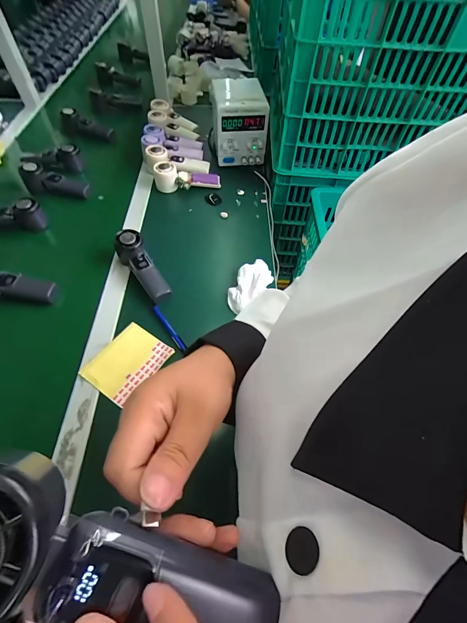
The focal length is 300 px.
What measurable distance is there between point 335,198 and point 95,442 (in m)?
0.69

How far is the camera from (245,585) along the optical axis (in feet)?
0.48

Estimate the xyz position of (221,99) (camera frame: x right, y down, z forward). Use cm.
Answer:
(-2.8, -50.4, 70.7)

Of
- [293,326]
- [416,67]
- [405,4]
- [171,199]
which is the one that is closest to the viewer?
[293,326]

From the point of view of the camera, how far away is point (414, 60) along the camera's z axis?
541 mm

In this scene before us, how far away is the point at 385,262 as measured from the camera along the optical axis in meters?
0.17

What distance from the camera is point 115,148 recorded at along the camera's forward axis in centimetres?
92.4

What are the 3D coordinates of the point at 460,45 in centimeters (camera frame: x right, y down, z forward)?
(40.5, -47.4, 52.9)

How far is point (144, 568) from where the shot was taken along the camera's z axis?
0.420ft

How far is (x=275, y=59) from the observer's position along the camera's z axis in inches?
36.42

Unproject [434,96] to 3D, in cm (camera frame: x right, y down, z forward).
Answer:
(40.0, -42.7, 59.0)

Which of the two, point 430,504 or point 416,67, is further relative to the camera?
point 416,67

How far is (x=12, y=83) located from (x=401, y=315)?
1.35 meters

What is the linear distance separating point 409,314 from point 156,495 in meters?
0.15

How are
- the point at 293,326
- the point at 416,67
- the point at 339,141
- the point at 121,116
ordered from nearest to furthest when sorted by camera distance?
1. the point at 293,326
2. the point at 416,67
3. the point at 339,141
4. the point at 121,116

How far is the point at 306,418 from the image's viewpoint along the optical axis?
163 millimetres

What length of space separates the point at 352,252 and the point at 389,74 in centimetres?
59.4

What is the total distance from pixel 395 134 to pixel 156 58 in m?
0.76

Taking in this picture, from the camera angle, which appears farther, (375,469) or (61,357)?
(61,357)

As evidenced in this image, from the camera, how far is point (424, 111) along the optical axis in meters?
0.61

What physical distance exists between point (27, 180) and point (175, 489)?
846 millimetres

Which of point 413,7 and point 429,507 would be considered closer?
point 429,507

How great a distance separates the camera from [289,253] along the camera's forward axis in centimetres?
94.4
